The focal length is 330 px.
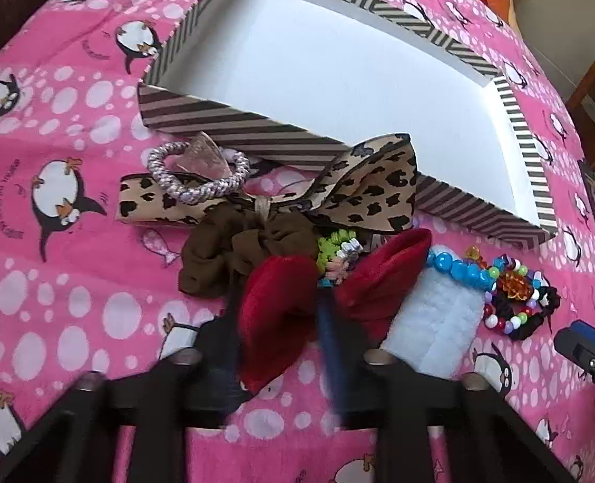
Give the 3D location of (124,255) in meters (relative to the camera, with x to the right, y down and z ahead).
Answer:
(-0.086, 0.008, 0.146)

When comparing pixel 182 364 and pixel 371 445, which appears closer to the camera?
pixel 182 364

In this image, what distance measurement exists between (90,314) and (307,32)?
28.0 centimetres

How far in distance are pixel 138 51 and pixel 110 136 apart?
3.22 inches

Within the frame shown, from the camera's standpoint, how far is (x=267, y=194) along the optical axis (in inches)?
7.24

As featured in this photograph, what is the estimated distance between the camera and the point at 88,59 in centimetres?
17.1

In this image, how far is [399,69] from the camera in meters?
0.28

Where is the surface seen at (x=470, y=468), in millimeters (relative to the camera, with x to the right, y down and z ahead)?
(38, 49, 50)

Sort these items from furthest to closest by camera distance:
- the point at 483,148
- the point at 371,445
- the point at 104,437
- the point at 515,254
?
1. the point at 483,148
2. the point at 515,254
3. the point at 371,445
4. the point at 104,437

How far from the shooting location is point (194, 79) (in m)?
0.19

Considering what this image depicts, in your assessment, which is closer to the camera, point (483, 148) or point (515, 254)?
point (515, 254)

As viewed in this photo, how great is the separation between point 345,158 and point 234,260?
66 millimetres

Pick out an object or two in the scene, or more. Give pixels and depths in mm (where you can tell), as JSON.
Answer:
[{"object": "brown scrunchie", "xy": [232, 255], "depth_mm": 138}, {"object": "leopard bow", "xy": [369, 191], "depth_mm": 154}, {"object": "box", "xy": [337, 76], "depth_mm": 241}, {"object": "red bow", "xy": [284, 313]}]

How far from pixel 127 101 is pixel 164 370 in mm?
176

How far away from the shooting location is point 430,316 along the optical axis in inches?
5.95

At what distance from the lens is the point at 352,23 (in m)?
0.28

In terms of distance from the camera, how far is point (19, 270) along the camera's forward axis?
0.398 ft

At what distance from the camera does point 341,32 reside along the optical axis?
0.887 feet
